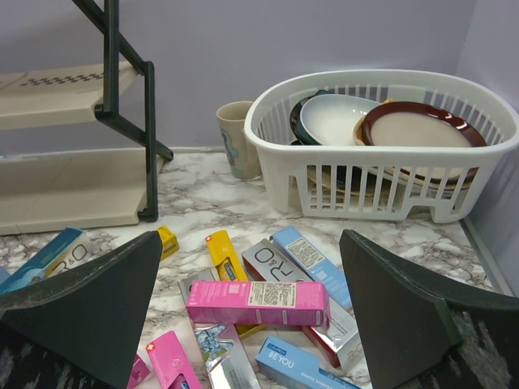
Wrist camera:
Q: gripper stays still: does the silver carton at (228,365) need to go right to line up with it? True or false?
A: true
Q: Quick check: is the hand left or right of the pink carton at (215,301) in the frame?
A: right
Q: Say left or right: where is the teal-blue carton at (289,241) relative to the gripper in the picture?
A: right
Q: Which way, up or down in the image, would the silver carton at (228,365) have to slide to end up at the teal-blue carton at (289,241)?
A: up
